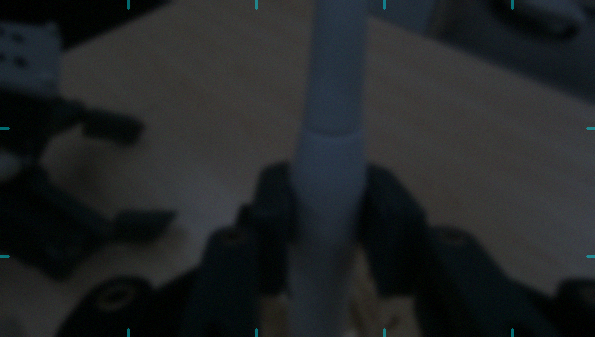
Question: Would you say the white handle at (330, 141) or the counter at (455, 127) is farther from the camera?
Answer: the counter

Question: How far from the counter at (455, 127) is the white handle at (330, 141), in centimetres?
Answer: ~24 centimetres

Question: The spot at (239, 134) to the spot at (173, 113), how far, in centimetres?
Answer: ~7 centimetres

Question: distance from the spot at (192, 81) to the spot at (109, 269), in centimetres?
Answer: ~19 centimetres

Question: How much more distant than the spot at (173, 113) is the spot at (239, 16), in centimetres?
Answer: ~9 centimetres

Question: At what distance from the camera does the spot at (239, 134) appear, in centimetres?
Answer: ~27 centimetres

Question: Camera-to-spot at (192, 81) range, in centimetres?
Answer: ~31 centimetres

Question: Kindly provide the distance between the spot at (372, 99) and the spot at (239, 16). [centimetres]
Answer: ~21 centimetres

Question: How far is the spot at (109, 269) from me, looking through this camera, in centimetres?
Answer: ~20 centimetres

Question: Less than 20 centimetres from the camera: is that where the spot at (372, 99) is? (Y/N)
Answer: N

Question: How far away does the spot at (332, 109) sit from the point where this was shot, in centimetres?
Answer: ~8 centimetres

